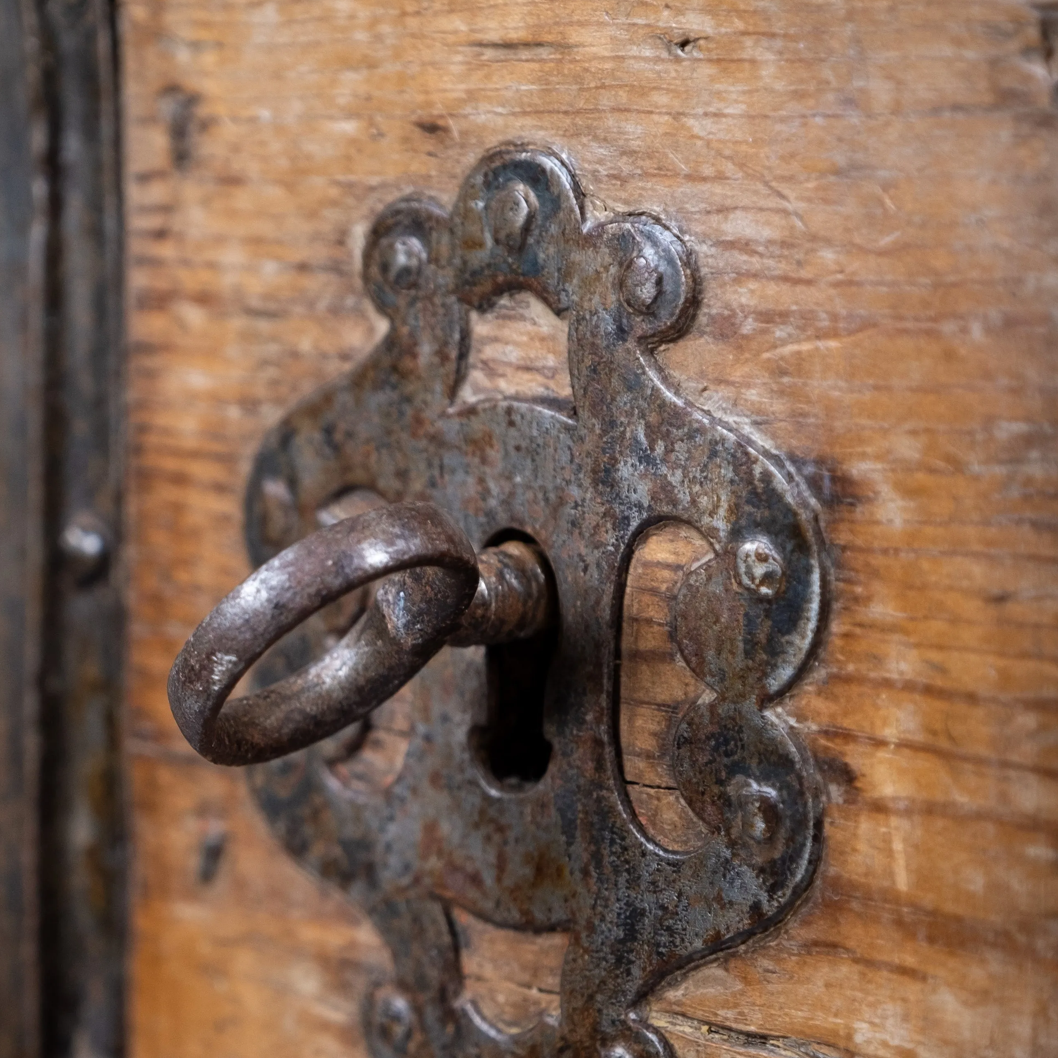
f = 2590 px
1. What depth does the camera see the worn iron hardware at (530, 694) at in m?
0.367 metres
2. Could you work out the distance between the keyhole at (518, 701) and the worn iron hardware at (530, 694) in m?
0.002 metres
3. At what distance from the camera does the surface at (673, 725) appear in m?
0.349 metres
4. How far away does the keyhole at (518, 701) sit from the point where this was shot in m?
0.366 metres
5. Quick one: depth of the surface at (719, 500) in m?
0.339 metres
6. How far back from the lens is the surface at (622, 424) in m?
0.346 metres
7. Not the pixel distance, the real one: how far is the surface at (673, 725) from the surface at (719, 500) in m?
0.032 metres
